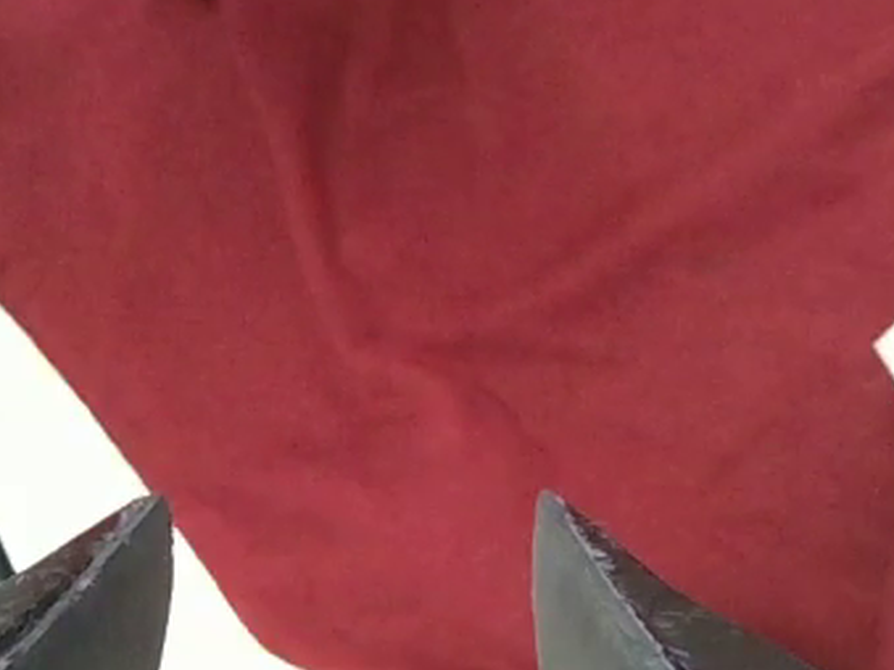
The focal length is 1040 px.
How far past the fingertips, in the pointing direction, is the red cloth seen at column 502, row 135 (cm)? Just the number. 16.7
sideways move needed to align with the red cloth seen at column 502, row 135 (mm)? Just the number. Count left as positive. -38
